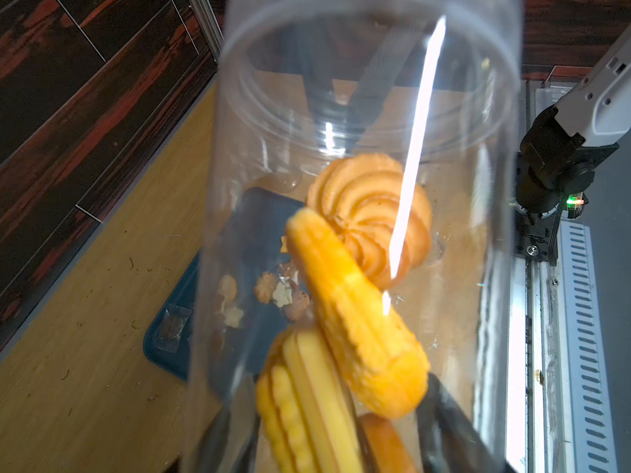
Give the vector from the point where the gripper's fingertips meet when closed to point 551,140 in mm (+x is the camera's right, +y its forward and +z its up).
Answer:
(290, 218, 165)

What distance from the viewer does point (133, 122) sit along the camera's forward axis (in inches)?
23.19

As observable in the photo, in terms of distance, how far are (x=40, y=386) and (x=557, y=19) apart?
1.029m

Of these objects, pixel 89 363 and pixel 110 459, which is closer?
pixel 110 459

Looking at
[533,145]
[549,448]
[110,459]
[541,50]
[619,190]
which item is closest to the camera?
[549,448]

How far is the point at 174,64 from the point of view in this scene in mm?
651

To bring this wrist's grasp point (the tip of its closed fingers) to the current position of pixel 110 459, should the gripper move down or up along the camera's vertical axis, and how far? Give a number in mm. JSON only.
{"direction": "down", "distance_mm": 217}

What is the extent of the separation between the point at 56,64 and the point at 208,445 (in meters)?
0.625

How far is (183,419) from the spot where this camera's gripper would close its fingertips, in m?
0.371

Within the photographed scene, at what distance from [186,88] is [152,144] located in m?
0.168

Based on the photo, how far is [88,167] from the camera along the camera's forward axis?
1.723ft

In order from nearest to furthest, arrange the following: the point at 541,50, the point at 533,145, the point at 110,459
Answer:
the point at 533,145 < the point at 110,459 < the point at 541,50

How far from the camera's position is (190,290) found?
447mm

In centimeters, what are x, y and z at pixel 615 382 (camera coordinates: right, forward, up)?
(36.1, 28.7, -16.5)

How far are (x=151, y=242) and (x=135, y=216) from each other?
77 millimetres

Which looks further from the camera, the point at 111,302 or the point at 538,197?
the point at 111,302

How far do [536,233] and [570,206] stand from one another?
0.069 m

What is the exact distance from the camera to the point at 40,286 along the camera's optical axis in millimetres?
493

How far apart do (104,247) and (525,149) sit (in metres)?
0.716

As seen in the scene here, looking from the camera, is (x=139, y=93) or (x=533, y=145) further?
(x=139, y=93)

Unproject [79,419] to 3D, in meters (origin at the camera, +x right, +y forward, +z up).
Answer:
(-0.322, 0.389, -0.237)

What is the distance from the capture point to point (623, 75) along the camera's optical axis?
0.761ft

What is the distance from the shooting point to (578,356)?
0.306 meters

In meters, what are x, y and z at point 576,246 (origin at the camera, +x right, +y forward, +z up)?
(0.392, 0.367, -0.014)

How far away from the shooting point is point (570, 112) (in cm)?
28.3

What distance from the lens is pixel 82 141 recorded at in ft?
1.669

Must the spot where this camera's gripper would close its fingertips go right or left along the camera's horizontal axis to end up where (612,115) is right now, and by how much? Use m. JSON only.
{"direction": "right", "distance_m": 0.299}
